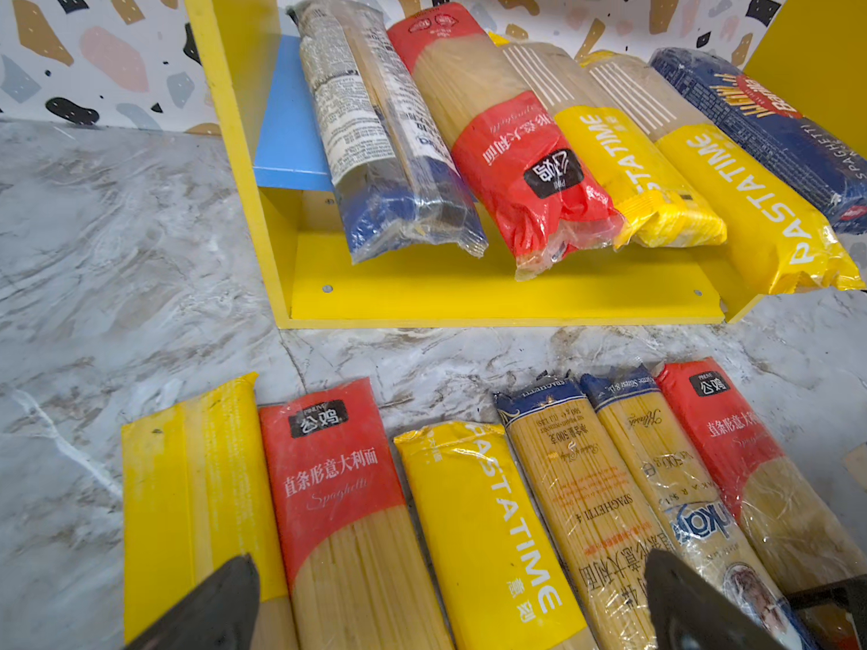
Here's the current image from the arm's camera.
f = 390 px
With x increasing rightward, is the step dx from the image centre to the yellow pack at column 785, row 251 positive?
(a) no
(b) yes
(b)
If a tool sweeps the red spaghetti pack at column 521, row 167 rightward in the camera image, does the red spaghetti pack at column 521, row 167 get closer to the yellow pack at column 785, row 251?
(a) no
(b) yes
(b)
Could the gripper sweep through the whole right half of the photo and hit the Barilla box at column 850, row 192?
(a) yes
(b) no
(a)
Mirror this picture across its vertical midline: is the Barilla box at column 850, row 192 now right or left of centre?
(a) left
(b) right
(a)
